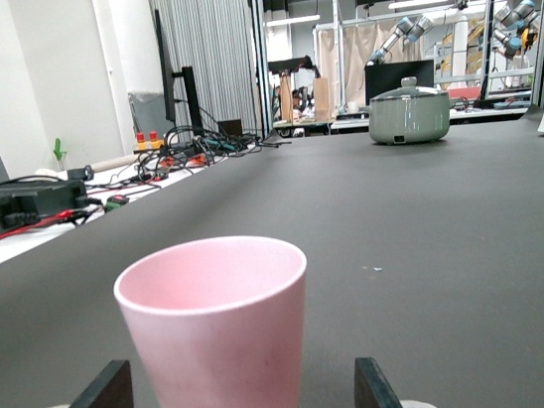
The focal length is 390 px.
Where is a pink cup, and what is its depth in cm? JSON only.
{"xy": [208, 379], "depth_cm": 13.6}
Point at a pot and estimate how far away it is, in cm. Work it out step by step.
Position in the image: (409, 114)
Opposite edges: (369, 110), (449, 110)
Span in pixels = 449 - 369 = 80 px
Actual span ≈ 23.8 cm
Depth = focal length × actual span / span in pixels = 390 × 23.8 / 80 = 116.0 cm
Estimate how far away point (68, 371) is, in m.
0.238
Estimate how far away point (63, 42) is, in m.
2.548
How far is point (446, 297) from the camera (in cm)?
27.9
